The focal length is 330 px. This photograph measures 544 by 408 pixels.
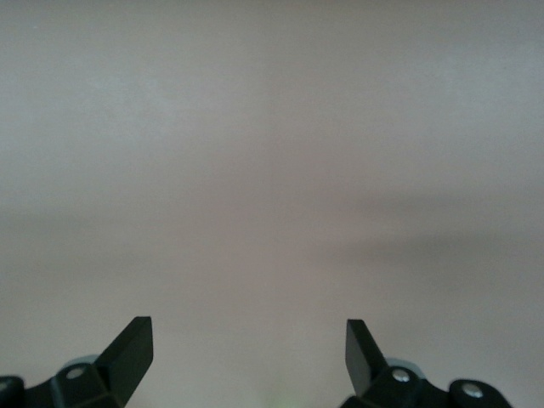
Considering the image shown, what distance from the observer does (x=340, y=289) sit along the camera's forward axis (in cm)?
60.4

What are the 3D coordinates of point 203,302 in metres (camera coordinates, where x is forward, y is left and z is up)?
(0.619, 0.133, -0.183)

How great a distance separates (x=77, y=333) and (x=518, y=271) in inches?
33.05

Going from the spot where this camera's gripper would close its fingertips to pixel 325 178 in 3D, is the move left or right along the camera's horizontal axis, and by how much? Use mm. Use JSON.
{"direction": "right", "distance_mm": 99}

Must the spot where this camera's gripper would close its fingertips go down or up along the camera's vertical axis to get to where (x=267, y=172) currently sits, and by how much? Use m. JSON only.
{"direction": "up", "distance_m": 0.115}

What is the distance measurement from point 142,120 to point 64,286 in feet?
1.16

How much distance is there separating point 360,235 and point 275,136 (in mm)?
228

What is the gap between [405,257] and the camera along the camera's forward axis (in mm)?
588

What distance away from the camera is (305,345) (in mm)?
630

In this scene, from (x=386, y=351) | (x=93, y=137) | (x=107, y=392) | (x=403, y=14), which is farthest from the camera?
(x=386, y=351)

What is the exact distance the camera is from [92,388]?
99 millimetres

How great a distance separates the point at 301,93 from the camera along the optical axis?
54.3 cm

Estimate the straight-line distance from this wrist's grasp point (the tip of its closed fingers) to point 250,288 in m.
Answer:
0.46

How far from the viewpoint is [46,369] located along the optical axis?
0.66m

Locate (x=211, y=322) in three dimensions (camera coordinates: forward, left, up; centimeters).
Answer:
(62.8, 12.0, -22.4)

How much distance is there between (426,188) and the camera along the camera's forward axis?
1.846 feet

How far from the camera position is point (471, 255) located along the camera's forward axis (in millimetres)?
583

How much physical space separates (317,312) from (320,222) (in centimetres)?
17.4

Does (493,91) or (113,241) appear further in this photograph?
(113,241)

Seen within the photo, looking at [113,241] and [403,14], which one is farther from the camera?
[113,241]

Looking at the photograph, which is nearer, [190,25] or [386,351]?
[190,25]

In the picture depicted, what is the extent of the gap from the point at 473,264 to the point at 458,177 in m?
0.16

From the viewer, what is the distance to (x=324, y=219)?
0.58 meters

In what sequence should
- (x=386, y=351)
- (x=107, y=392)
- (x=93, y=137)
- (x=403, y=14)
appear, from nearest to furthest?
1. (x=107, y=392)
2. (x=403, y=14)
3. (x=93, y=137)
4. (x=386, y=351)

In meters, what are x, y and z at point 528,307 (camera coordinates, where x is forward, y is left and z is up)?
(0.598, -0.466, -0.187)

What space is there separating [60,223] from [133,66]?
1.018 feet

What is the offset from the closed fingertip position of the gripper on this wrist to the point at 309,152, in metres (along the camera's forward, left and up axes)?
(0.394, -0.071, 0.149)
